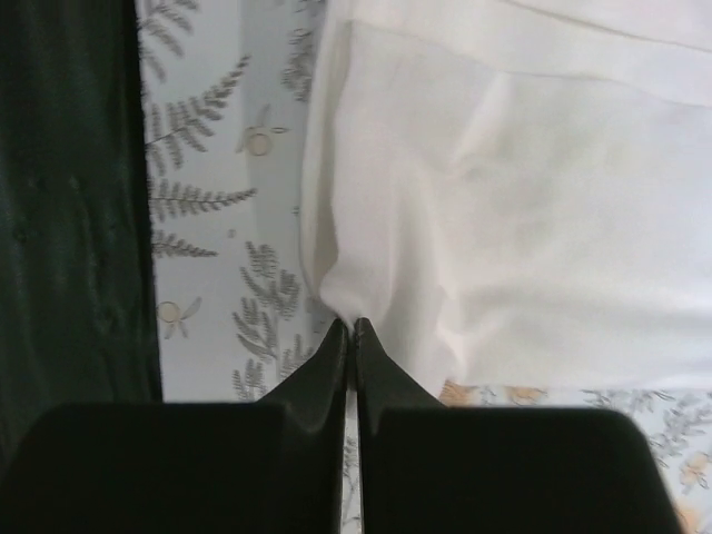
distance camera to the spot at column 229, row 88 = 14.4 cm.
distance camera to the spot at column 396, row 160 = 15.2 cm.
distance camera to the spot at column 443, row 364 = 17.1 cm.
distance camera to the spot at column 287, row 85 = 14.5 cm.
